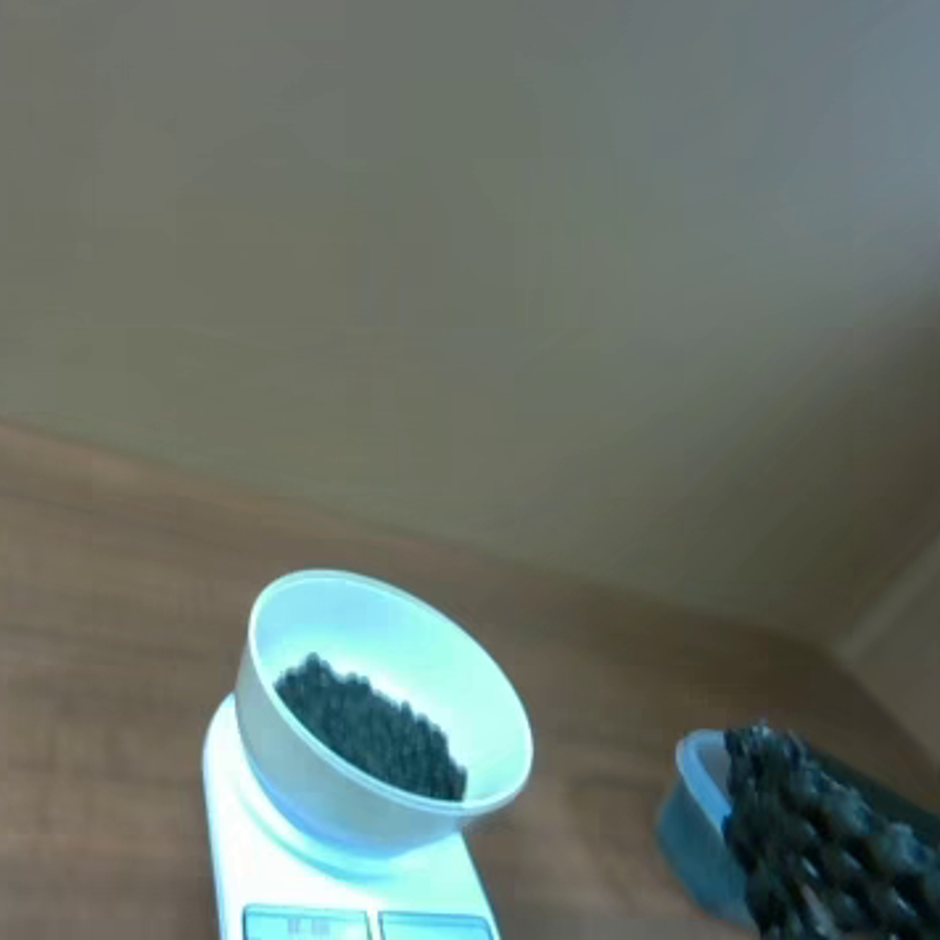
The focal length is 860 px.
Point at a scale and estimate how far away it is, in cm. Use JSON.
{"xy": [302, 888], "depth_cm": 41.2}
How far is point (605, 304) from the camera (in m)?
0.740
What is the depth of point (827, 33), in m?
0.651
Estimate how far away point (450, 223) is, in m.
0.672
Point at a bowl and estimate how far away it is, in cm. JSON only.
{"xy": [336, 613], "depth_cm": 51.6}
